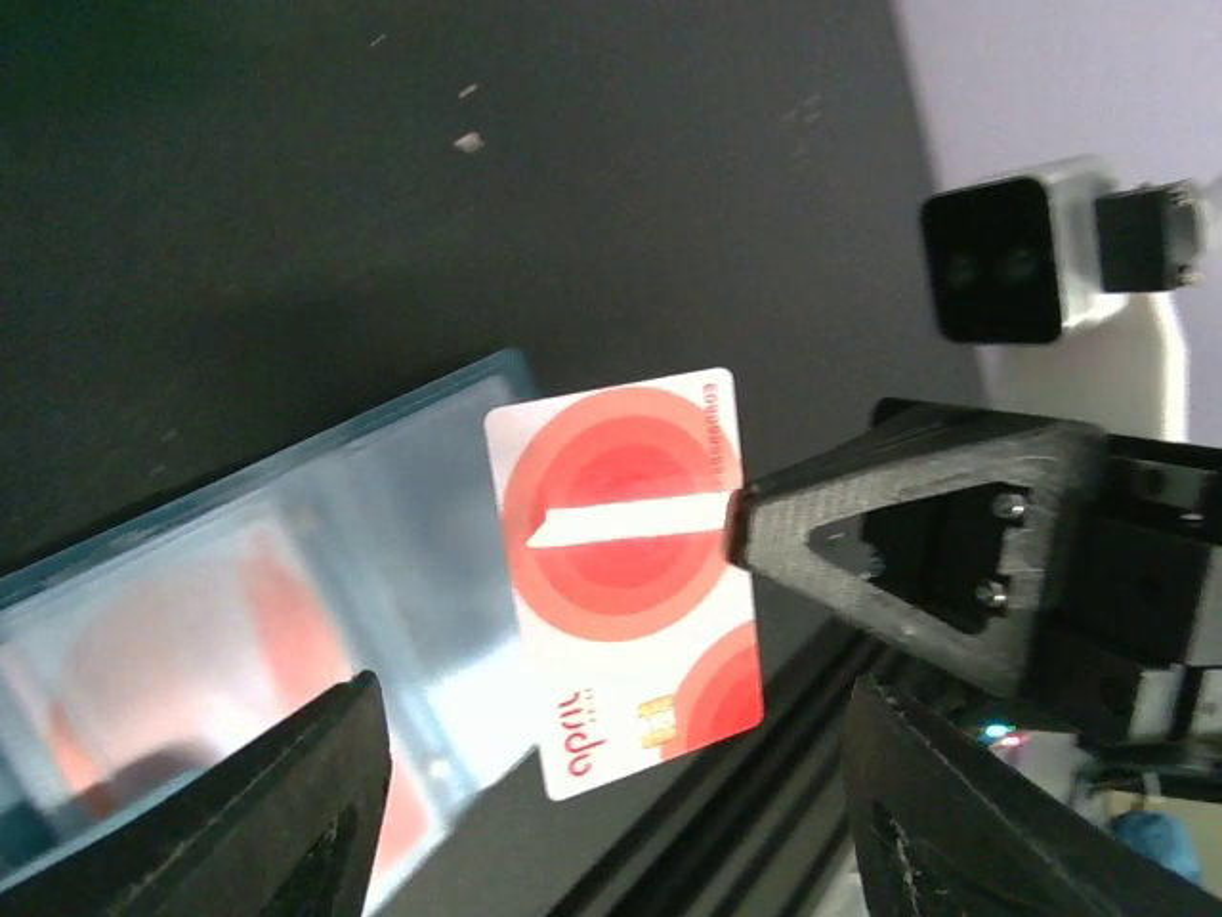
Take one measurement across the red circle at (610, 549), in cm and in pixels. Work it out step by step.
True size ~ 5.2 cm
Edge pixels: (594, 638), (641, 388)
Size in the image = sqrt((641 - 594)**2 + (638 - 388)**2) = 254 px
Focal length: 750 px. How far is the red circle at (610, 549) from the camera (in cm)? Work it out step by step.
Depth = focal length * true size / size in the image = 750 * 5.2 / 254 = 15.4 cm
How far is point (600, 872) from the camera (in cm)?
23.7
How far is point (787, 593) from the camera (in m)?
0.338
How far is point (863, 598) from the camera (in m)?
0.163
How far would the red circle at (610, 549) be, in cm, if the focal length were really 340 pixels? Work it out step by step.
Depth = focal length * true size / size in the image = 340 * 5.2 / 254 = 7.0 cm
